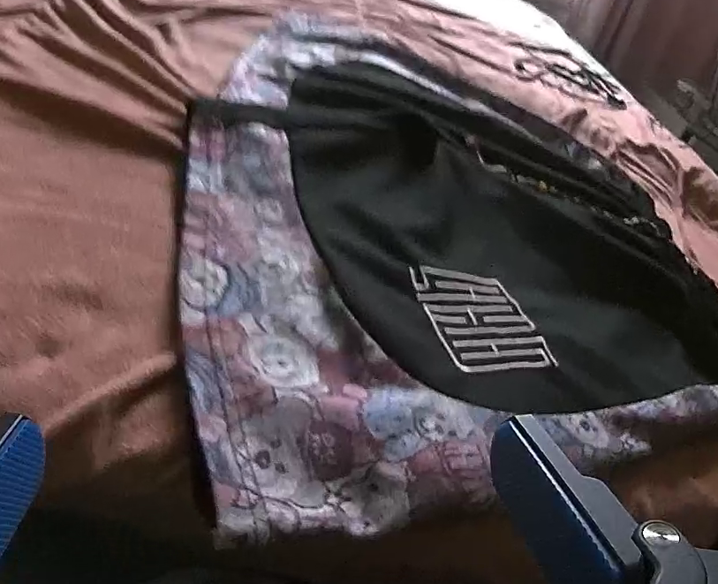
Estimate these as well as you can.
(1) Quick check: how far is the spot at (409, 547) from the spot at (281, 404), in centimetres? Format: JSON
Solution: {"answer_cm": 7.9}
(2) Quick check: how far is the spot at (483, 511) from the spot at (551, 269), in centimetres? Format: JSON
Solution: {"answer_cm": 20.8}
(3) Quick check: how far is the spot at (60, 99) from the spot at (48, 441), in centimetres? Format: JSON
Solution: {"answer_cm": 24.8}
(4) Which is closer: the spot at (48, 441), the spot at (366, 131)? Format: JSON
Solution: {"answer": "spot at (48, 441)"}
